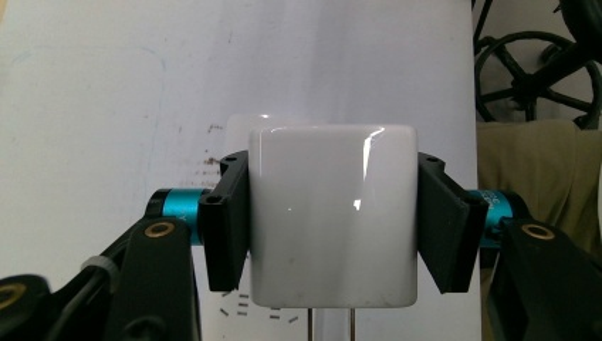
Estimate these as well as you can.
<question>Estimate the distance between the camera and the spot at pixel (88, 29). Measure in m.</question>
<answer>0.328 metres</answer>
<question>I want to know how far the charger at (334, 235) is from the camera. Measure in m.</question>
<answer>0.084 metres</answer>
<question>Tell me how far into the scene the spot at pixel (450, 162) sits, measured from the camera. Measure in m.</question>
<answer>0.271 metres</answer>
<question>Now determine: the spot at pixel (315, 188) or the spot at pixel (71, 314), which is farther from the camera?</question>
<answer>The spot at pixel (315, 188)</answer>
